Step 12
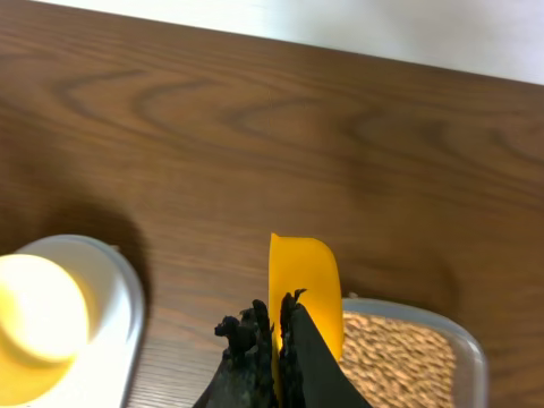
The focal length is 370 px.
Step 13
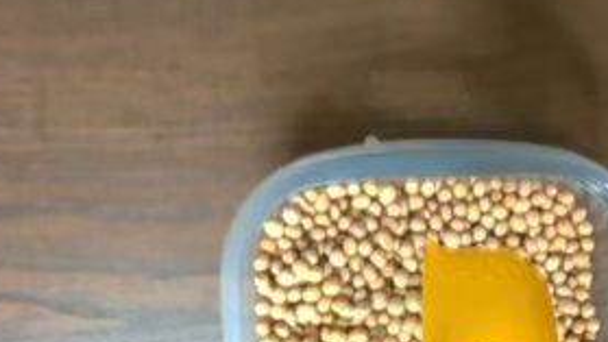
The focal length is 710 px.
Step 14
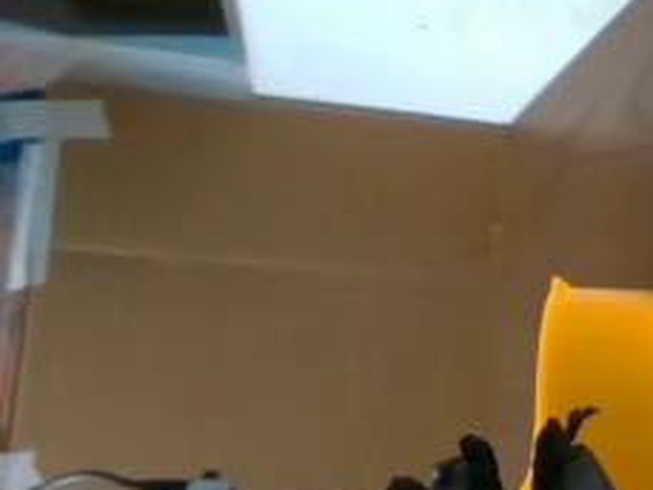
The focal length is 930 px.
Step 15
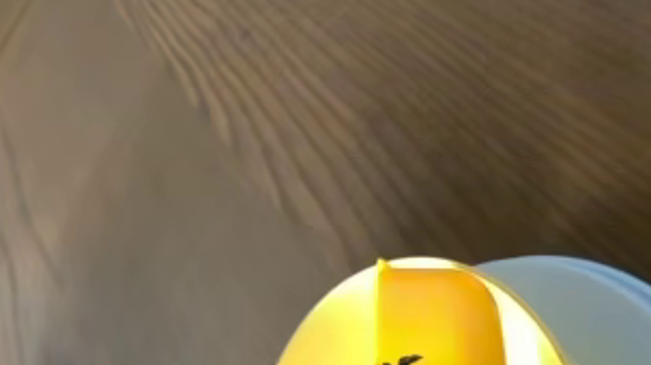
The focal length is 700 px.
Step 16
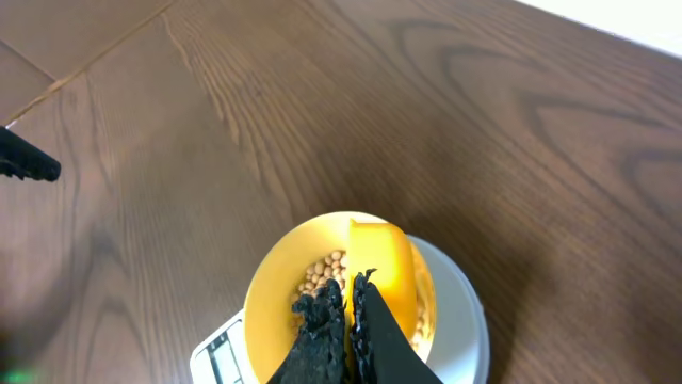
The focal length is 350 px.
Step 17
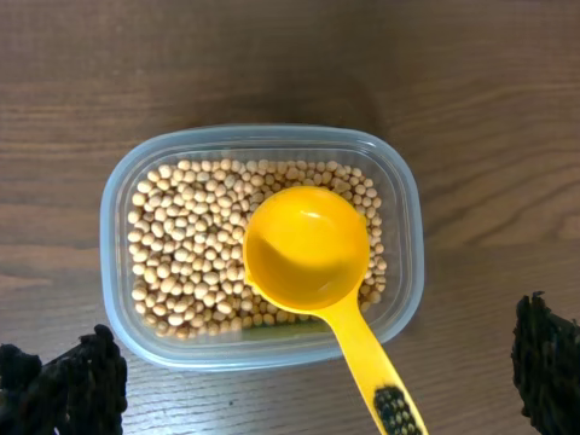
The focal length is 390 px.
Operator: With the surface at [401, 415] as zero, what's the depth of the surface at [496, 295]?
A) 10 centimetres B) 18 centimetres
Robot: A) 10 centimetres
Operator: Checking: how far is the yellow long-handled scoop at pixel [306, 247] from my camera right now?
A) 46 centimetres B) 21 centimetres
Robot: B) 21 centimetres
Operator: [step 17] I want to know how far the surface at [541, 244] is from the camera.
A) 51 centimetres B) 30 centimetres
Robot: B) 30 centimetres
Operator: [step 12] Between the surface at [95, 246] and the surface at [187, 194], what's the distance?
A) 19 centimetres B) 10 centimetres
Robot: B) 10 centimetres
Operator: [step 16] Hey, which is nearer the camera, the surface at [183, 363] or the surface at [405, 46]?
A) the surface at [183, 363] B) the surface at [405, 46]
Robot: A) the surface at [183, 363]
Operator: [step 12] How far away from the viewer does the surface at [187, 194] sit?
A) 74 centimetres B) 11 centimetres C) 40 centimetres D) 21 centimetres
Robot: C) 40 centimetres
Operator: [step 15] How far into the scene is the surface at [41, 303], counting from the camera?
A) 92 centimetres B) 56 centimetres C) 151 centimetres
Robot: B) 56 centimetres
